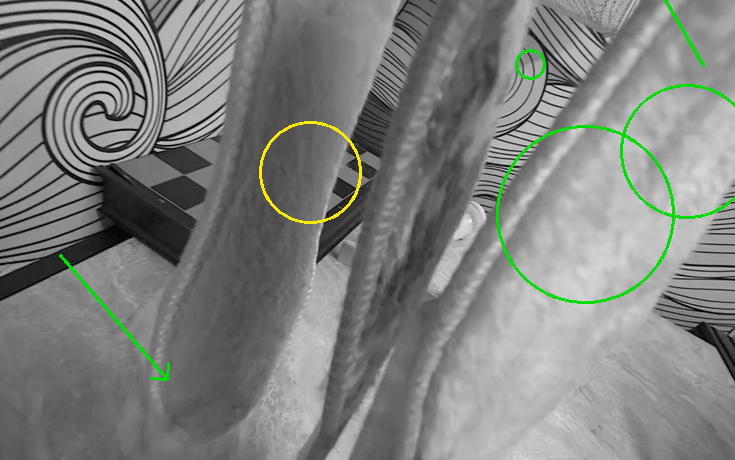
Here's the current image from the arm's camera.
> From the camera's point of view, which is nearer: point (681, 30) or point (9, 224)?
point (681, 30)
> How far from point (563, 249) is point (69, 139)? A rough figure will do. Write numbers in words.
thirty-six centimetres
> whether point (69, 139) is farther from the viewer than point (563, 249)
yes
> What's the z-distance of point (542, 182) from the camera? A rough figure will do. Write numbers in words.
seven centimetres
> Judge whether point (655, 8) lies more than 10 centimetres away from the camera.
no
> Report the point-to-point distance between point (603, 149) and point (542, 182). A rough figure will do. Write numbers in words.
one centimetre
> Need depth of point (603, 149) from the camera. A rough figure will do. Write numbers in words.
seven centimetres
